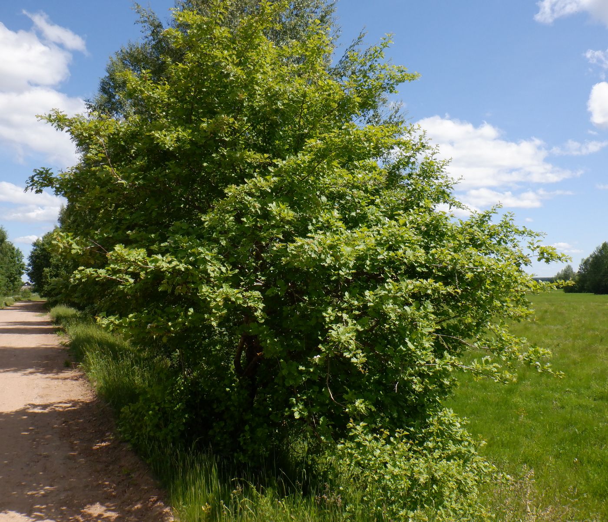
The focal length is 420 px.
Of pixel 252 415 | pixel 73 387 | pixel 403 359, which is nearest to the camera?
pixel 403 359

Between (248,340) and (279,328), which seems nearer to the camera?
(279,328)

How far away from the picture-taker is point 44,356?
482 inches

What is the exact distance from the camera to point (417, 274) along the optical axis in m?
4.97

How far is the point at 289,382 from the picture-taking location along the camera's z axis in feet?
14.2

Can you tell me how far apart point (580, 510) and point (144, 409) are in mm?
6136

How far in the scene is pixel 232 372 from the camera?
6406 mm

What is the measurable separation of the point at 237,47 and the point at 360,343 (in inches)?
186

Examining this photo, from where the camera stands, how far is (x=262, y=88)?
571 cm

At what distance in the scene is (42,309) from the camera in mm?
35688

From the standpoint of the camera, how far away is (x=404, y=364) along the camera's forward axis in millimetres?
4285

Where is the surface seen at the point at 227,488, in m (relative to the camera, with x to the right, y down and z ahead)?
(-0.86, 2.57, 4.75)

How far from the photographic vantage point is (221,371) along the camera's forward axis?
20.2 ft

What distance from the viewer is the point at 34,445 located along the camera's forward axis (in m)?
6.16

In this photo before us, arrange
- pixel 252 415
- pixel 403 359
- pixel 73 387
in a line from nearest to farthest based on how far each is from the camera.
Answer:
pixel 403 359
pixel 252 415
pixel 73 387

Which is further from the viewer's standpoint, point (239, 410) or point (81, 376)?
point (81, 376)

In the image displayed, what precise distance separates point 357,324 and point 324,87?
11.8ft

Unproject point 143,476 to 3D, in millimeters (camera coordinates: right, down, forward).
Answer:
(-2048, 2749, 5375)

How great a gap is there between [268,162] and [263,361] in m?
2.70

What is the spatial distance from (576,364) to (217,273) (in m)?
12.9

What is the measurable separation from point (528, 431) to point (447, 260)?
605cm

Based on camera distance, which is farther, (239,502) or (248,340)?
(248,340)

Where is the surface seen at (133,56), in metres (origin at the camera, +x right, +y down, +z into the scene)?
(-6.19, -7.44, 15.30)
